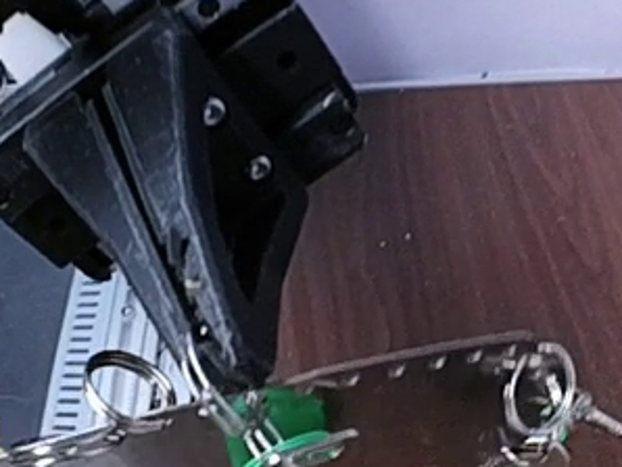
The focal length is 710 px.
For this image, determine the depth of the spot at (533, 67). I need it in centimeters. No need to be exact. Number only.
79
How much distance separates the camera from the spot at (224, 117)? I need it in centimeters. No need to be exact. Number only.
17
What is the depth value of the spot at (274, 144)? I need it in centimeters. No need to be exact. Number only.
19
I'm trying to figure out how much farther back the spot at (466, 295) is than the spot at (140, 63). Any idea? I need it in centimeters. No need to be exact. Number only.
39
How far is the spot at (140, 63) located from the spot at (318, 230)? I need it in centimeters. No need to be exact. Number only.
45
the depth at the spot at (318, 230)? I need it in centimeters. No need to be exact. Number only.
60
Tell me how far into the scene the spot at (360, 345) sits, measured from the camera. I need it in centimeters. No need to be exact. Number only.
52
